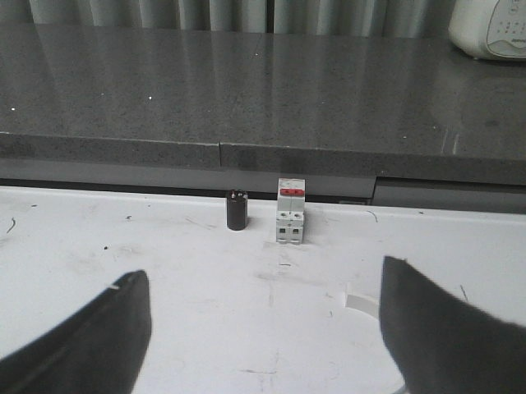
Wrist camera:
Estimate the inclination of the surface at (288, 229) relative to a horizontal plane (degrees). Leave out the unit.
89

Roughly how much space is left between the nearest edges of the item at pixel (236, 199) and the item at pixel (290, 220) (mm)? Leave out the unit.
41

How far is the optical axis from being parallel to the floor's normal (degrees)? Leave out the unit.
54

